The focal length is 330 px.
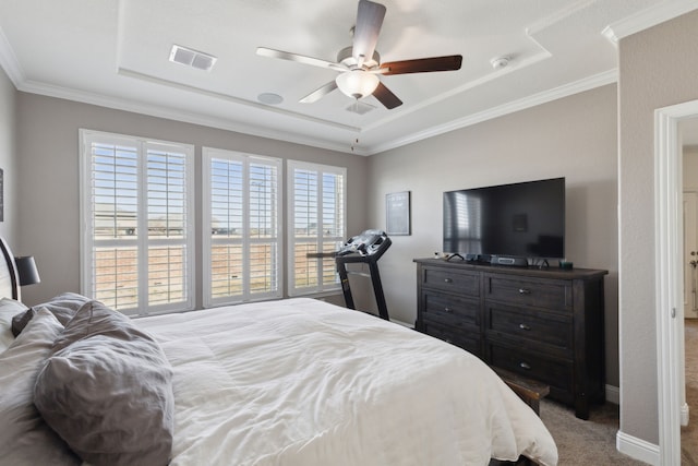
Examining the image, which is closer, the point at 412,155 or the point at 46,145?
the point at 46,145

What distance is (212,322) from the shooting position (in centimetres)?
211

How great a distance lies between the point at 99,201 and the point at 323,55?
2.61 meters

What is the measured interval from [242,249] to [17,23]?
2666 mm

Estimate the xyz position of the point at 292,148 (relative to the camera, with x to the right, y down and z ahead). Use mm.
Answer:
(-777, -1161, 4586)

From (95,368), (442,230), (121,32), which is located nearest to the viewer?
(95,368)

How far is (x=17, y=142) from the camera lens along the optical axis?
2902 millimetres

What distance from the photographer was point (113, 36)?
7.42ft

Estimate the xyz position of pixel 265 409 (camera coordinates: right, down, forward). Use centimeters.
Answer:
(-29, 61, 115)

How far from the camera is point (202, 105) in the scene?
348cm

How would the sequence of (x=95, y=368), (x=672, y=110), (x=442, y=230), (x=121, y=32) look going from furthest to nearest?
(x=442, y=230) > (x=121, y=32) > (x=672, y=110) > (x=95, y=368)

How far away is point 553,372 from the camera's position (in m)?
2.63

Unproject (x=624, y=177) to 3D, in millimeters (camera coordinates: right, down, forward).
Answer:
(1750, -354, 2107)

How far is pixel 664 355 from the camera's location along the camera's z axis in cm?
192

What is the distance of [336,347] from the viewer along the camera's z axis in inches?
65.7

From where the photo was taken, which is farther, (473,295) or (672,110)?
(473,295)

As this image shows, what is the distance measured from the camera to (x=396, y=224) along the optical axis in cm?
481

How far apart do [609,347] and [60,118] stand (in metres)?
5.29

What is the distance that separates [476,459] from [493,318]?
1.91 metres

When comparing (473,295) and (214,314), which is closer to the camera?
(214,314)

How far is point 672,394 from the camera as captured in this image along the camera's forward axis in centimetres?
189

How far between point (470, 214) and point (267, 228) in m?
2.49

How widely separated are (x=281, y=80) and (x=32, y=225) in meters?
2.60
